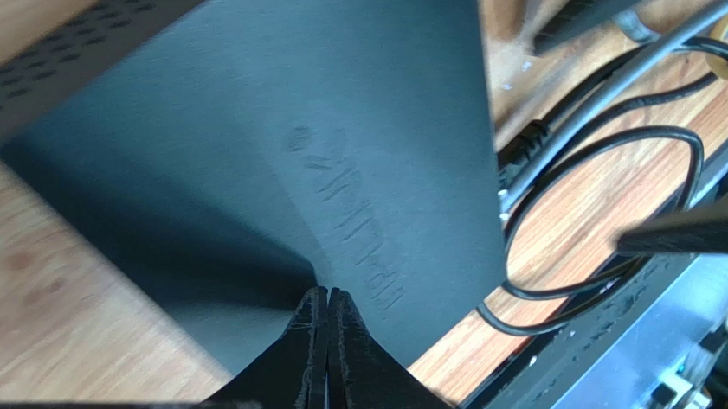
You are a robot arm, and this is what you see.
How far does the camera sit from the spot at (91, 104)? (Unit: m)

It's 0.087 m away.

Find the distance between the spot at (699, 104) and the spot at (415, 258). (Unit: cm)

approx 24.8 cm

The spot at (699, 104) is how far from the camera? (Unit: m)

Somewhere near 0.332 m.

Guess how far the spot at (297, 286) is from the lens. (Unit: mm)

The spot at (297, 286) sits about 143 mm away.

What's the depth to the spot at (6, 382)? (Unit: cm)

Close to 13.1 cm.

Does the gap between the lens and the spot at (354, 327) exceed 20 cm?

Nope.

